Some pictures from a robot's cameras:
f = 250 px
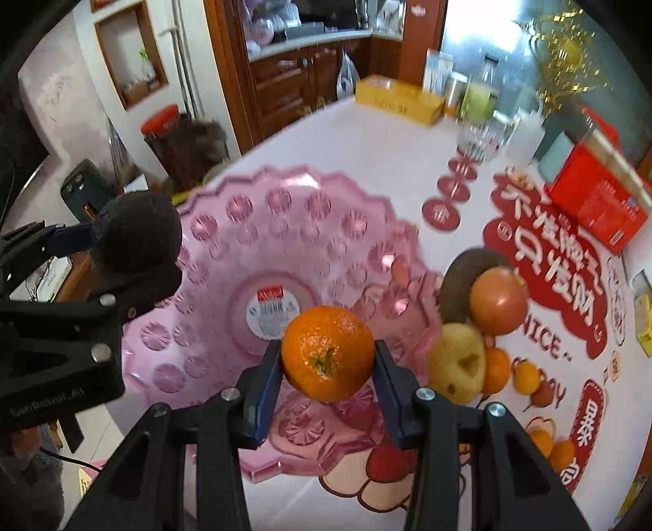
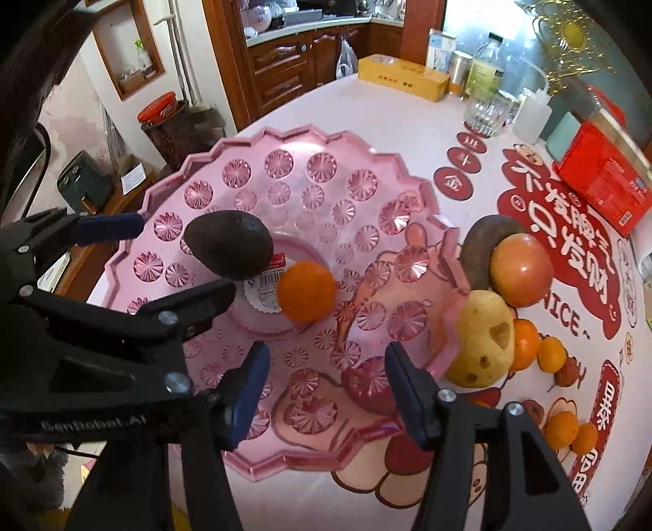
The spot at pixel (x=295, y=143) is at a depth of 21cm.
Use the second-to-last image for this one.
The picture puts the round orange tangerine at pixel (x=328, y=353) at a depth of 10cm.
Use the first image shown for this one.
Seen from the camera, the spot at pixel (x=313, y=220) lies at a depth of 25cm.
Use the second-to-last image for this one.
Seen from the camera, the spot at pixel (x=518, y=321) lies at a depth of 19cm.
